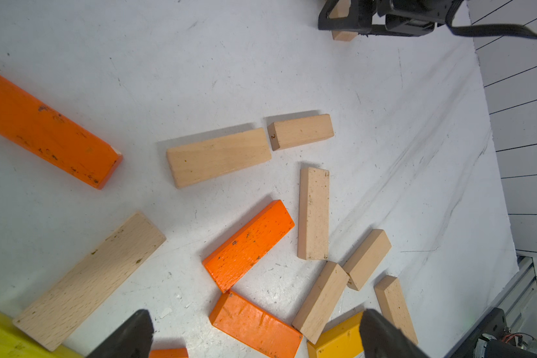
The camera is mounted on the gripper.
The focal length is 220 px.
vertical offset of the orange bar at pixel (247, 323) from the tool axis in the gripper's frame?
down by 8.8 cm

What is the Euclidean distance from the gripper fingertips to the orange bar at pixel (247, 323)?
about 10.5 cm

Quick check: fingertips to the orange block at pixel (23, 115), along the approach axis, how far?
about 7.8 cm

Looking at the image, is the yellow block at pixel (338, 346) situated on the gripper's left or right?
right

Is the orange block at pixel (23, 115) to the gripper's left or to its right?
left

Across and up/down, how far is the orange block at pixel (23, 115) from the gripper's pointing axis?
left by 13.9 cm and up by 6.8 cm

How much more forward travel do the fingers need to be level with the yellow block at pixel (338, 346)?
about 7.3 cm

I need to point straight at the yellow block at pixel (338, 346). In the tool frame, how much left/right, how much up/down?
right by 9.2 cm and down by 14.4 cm

